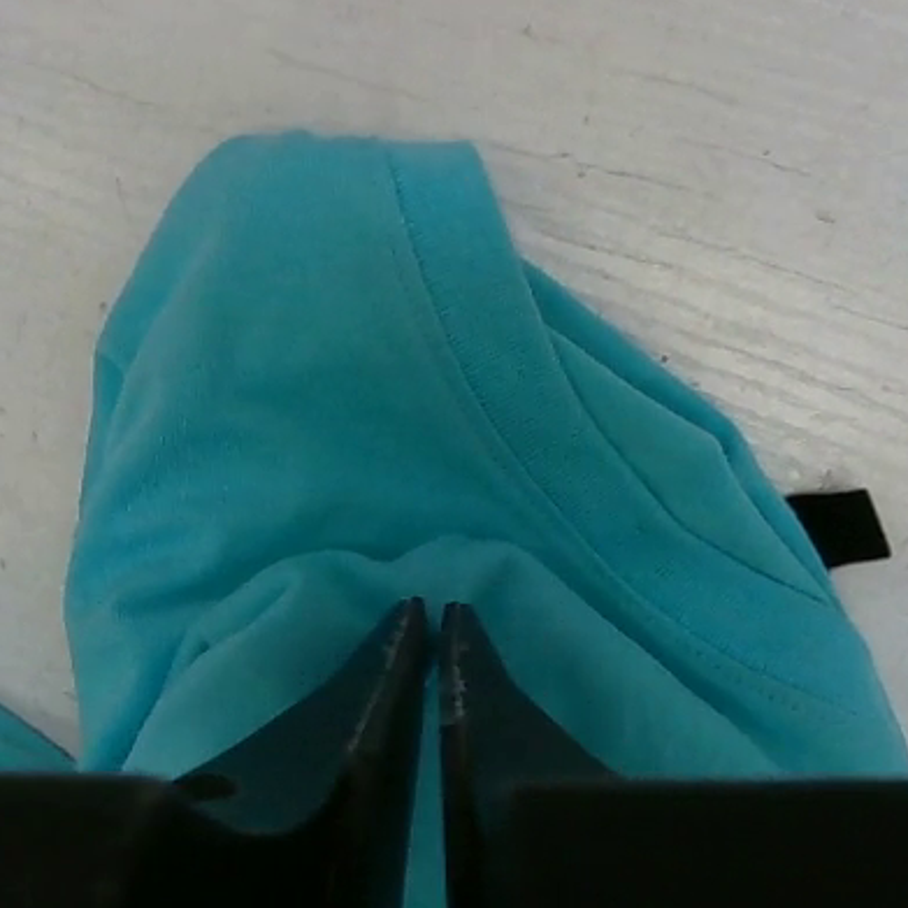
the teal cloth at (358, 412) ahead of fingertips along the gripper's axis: 0.04 m
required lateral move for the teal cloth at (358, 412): Left
